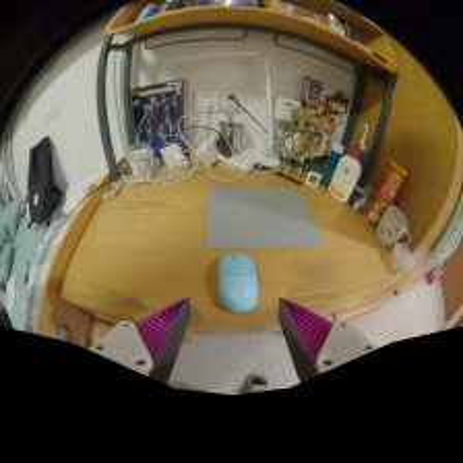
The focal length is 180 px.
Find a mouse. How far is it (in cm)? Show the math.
Location: (238, 286)
Opposite edges: (220, 283), (257, 283)
Apparent size = 257 - 220 = 37 px
Physical size: about 5.8 cm
Distance from the camera = focal length * physical size / apparent size = 180 * 5.8 / 37 = 28.2 cm
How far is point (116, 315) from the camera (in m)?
0.244
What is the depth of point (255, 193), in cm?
48.4
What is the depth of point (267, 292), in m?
0.298
